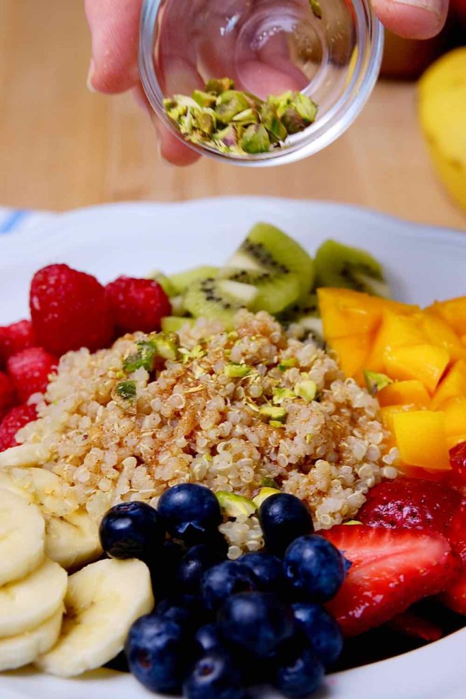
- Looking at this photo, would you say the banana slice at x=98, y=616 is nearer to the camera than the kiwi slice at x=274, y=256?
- Yes.
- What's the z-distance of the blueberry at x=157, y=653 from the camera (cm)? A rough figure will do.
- Around 23 centimeters.
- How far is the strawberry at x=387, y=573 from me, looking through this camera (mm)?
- 249 millimeters from the camera.
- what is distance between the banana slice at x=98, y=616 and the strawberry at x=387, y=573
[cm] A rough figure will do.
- Around 6 centimeters.
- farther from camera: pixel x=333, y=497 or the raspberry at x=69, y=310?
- That's the raspberry at x=69, y=310.
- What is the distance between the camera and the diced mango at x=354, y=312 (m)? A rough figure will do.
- 0.32 meters, roughly.
